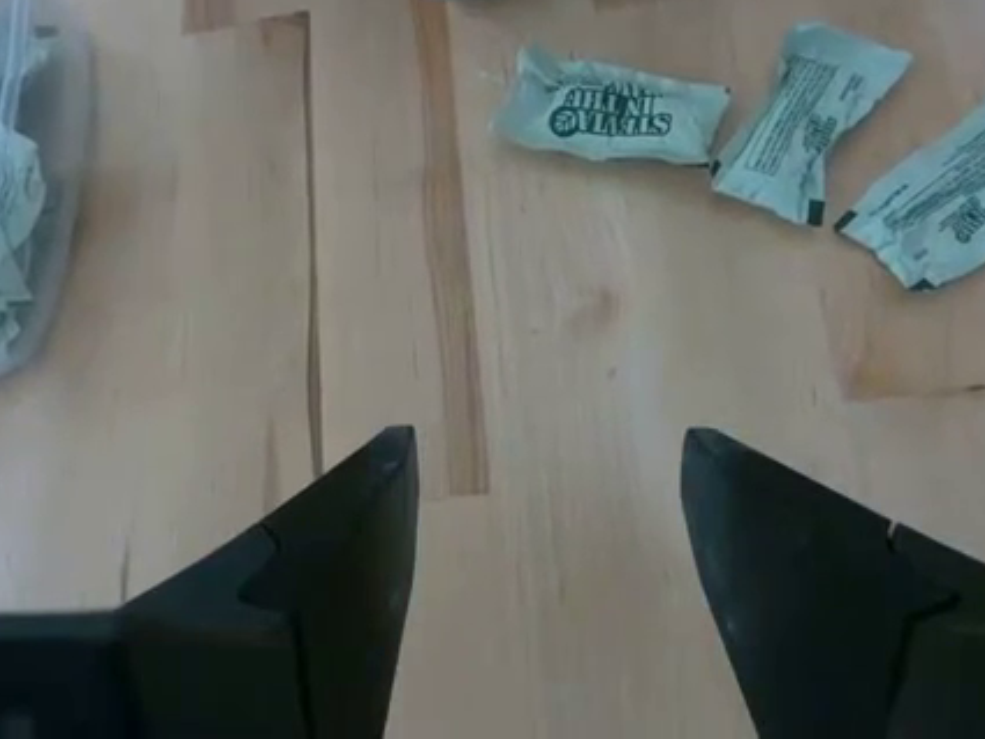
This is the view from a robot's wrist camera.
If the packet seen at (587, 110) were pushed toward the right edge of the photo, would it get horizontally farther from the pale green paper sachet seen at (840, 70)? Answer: no
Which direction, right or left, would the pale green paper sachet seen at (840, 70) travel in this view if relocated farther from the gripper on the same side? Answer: right
